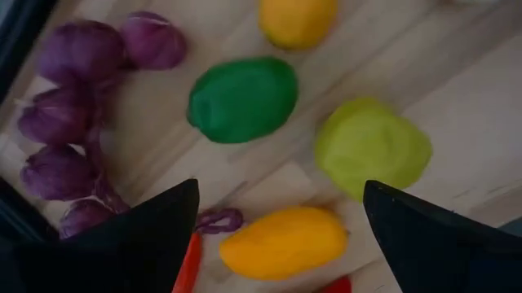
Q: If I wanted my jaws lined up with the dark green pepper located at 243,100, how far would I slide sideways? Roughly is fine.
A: left by 2 cm
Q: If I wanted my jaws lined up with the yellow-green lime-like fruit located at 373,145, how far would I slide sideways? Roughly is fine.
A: right by 6 cm
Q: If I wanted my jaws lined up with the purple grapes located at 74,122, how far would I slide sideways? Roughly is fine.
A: left by 16 cm
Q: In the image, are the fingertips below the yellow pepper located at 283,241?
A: no
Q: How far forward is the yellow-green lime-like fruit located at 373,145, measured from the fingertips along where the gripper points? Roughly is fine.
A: 6 cm
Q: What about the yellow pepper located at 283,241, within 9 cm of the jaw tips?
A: no
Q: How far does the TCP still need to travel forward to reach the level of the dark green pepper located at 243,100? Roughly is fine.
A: 8 cm
